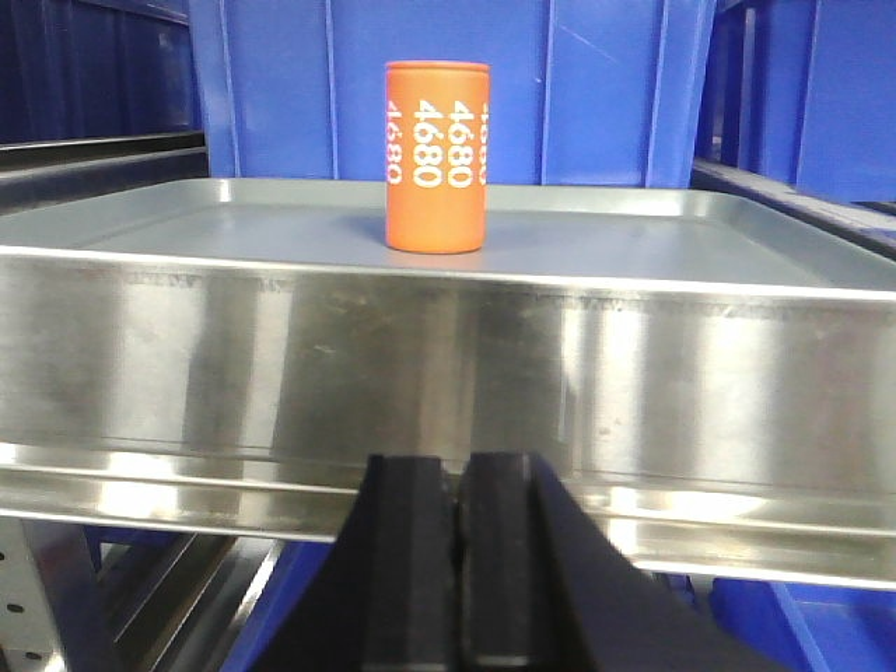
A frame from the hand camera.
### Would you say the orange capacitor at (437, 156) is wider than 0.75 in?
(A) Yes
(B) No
A

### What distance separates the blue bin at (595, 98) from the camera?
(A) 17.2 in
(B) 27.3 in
A

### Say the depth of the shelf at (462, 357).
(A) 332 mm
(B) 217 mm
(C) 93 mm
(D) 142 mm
B

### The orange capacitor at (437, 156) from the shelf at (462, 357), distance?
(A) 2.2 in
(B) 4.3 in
B

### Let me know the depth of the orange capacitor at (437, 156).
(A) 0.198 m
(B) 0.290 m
B

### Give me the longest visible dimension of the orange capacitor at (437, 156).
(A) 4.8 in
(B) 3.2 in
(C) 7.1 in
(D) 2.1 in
B

